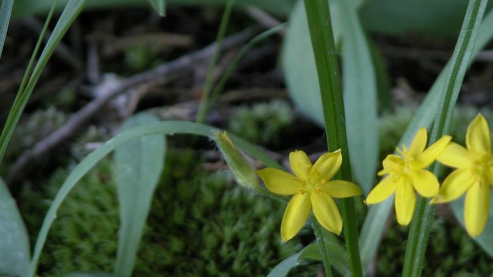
1. Depth of the curved grass blade at pixel <74, 179> from the viewer?
approx. 192 millimeters
2. How far does the camera sit from the yellow star-shaped flower at pixel <483, 175>?
approx. 161 millimeters
